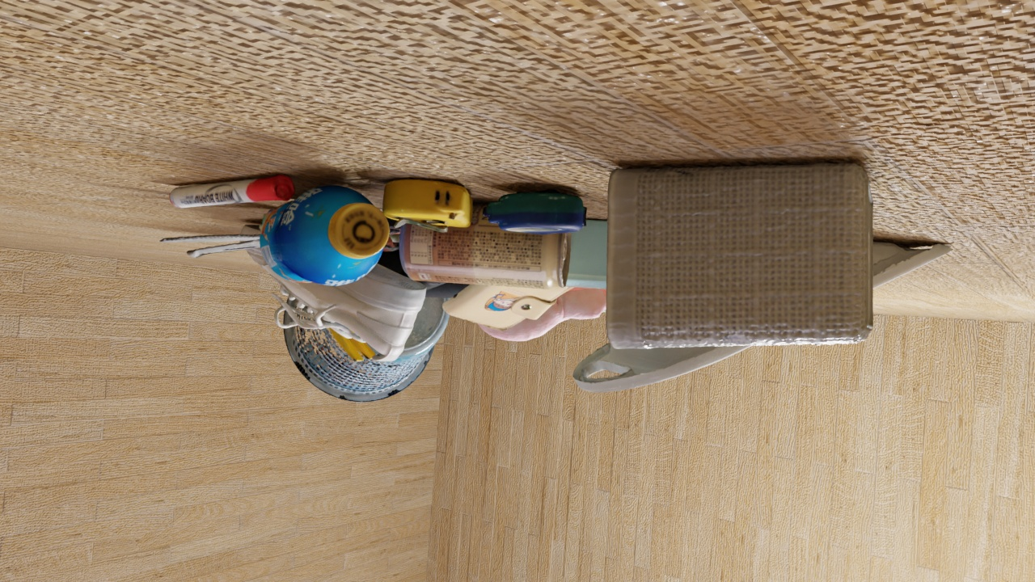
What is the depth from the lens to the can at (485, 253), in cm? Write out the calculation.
Edge pixels: (399, 242), (569, 252)
True span across the view ≈ 12.2 cm
Span in the image = √((569 − 399)² + (252 − 242)²) = 170 px
Focal length ≈ 740 px
Distance from the camera = focal length × true span / span in the image = 740 × 12.2 / 170 = 53.1 cm
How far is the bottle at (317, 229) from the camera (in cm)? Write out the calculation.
Edge pixels: (261, 237), (388, 237)
True span across the view ≈ 8.5 cm
Span in the image = 388 − 261 = 127 px
Distance from the camera = focal length × true span / span in the image = 740 × 8.5 / 127 = 49.5 cm
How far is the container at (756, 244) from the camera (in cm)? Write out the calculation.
Edge pixels: (607, 253), (872, 253)
True span across the view ≈ 13.2 cm
Span in the image = 872 − 607 = 265 px
Distance from the camera = focal length × true span / span in the image = 740 × 13.2 / 265 = 36.9 cm
